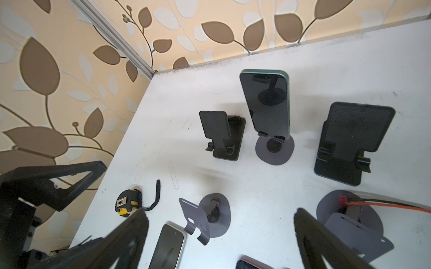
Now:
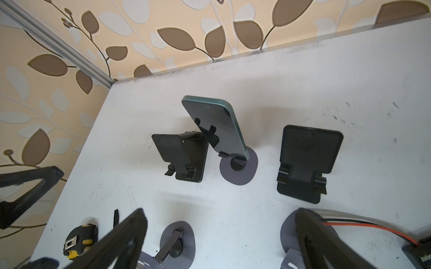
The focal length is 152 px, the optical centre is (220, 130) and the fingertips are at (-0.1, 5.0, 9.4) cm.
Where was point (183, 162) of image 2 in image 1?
[224, 139]
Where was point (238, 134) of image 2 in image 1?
[288, 107]
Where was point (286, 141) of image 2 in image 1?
[332, 118]
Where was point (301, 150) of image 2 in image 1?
[347, 128]
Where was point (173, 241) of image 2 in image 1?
[212, 208]
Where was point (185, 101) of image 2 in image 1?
[244, 74]
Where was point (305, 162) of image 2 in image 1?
[349, 141]
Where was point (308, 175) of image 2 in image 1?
[350, 154]
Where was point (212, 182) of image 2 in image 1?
[248, 161]
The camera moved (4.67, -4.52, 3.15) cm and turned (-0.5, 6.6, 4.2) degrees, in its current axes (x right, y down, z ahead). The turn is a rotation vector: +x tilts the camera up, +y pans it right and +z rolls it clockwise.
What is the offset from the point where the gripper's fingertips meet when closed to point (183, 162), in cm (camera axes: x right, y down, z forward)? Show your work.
In image 1: (224, 139)
Lens distortion: small
Corrected for the turn = (224, 139) rotated by (0.5, -6.6, -4.2) degrees = (207, 138)
Shift in x = 207 - 183 = 24 px
Pixels from centre = 207 - 220 = -13 px
Depth = (focal length * move right - pixels from centre * move ahead) / shift = (152 * 4.67 - (-13) * 3.15) / 24 = (709.84 - (-40.95)) / 24 = 750.79 / 24 = 31.3 cm
Right of the camera: about -7.7 cm
Down from the camera: about 6.3 cm
Offset = (right, down, depth) - fingertips = (-7.7, 6.3, 31.3) - (-0.1, 5.0, 9.4) = (-7.6, 1.3, 21.9) cm
Between the fingers? no
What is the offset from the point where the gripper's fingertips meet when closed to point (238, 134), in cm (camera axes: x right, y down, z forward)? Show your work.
In image 1: (288, 107)
Lens distortion: small
Corrected for the turn = (288, 107) rotated by (0.5, -6.6, -4.2) degrees = (266, 103)
Shift in y = 103 - 134 = -31 px
Pixels from centre = 103 - 130 = -27 px
Depth = (focal length * move down - pixels from centre * move ahead) / shift = (152 * (-4.52) - (-27) * 3.15) / (-31) = (-687.04 - (-85.05)) / (-31) = -601.99 / (-31) = 19.4 cm
Right of the camera = (x - centre x) * depth / focal length = (238 - 220) * 19.4 / 152 = 2.3 cm
Down from the camera = (y - centre y) * depth / focal length = (134 - 130) * 19.4 / 152 = 0.5 cm
Offset = (right, down, depth) - fingertips = (2.3, 0.5, 19.4) - (-0.1, 5.0, 9.4) = (2.4, -4.5, 10.0) cm
Between the fingers? no
